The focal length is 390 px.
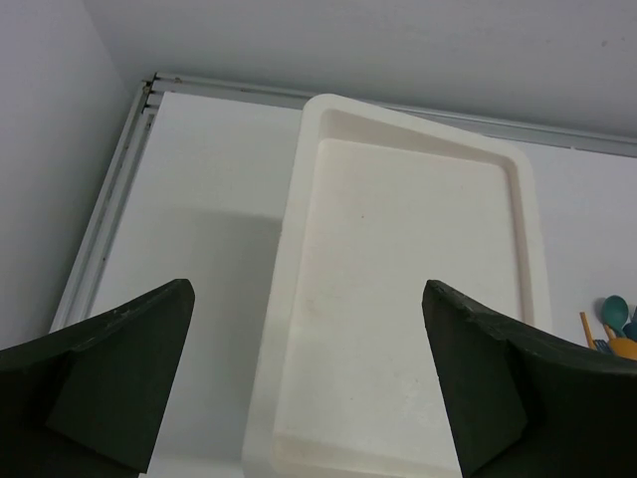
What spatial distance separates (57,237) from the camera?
540 millimetres

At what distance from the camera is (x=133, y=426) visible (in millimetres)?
104

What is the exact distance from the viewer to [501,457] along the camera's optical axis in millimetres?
85

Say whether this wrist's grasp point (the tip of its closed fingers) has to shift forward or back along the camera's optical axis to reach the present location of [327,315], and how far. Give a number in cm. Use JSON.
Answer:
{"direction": "forward", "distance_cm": 12.1}

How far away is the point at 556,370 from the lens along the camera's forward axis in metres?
0.065

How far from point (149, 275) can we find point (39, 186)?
186mm

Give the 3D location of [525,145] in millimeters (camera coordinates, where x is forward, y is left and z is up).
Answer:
(672, -355, 171)

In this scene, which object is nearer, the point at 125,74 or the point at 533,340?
the point at 533,340

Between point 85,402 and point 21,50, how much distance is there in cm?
55.3

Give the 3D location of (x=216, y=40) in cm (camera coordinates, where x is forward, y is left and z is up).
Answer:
(59.8, 16.2, 31.6)

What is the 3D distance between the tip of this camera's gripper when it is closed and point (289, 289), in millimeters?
93

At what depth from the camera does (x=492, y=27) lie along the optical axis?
51.1 centimetres

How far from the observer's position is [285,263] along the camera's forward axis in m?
0.248

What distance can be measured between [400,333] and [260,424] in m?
0.116

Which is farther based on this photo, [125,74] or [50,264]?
[125,74]

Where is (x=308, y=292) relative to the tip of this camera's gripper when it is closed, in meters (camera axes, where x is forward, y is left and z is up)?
(0.123, 0.003, -0.017)

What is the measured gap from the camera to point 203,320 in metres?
0.502

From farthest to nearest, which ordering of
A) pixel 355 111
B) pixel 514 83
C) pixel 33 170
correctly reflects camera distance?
1. pixel 514 83
2. pixel 33 170
3. pixel 355 111

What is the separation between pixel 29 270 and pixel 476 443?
0.584 metres

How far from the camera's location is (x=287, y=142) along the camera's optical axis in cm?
62.9

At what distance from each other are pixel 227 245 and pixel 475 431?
482 millimetres

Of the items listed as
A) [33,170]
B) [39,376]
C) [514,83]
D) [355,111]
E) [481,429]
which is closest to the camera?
[39,376]

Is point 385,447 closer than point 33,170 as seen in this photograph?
Yes

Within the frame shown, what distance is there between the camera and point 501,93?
2.072ft

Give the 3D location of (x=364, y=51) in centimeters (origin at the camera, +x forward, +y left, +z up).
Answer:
(57.9, -6.5, 28.9)

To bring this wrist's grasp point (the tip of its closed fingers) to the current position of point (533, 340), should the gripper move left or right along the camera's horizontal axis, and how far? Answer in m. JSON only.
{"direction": "right", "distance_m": 0.053}

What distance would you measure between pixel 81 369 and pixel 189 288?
0.067 metres
